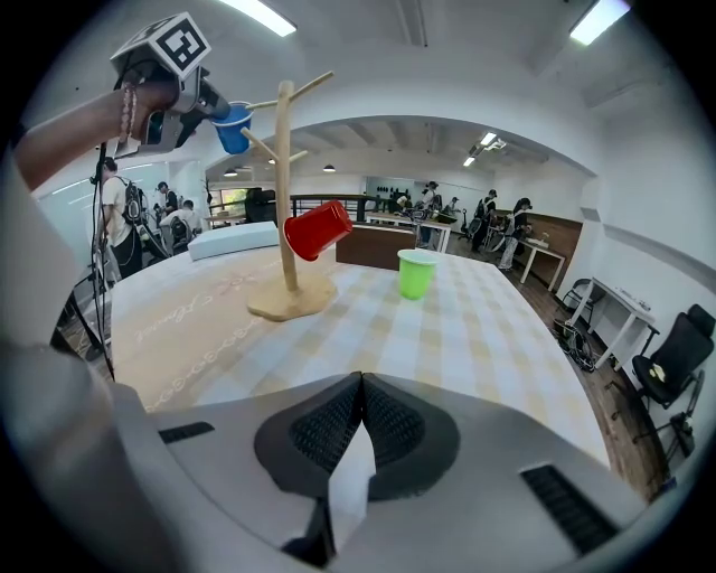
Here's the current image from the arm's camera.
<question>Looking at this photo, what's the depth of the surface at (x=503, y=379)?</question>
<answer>about 15.7 cm</answer>
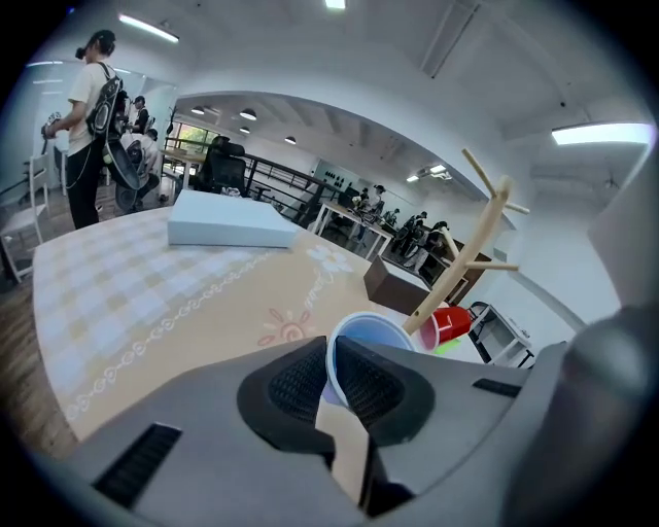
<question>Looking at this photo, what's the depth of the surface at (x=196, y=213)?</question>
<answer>about 29.8 cm</answer>
